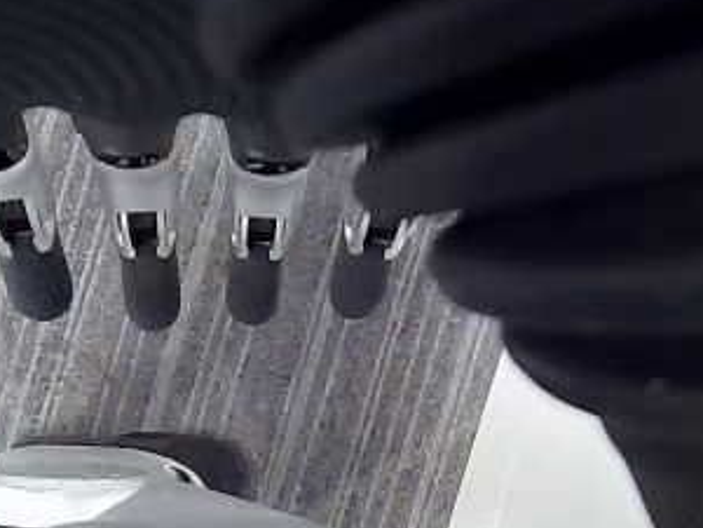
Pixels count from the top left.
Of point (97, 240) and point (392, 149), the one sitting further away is point (97, 240).
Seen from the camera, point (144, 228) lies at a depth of 0.182 meters.
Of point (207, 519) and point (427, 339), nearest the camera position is point (207, 519).
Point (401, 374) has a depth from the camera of 0.559 meters.
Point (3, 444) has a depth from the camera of 0.504 meters.
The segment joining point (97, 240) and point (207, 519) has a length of 0.478 meters.
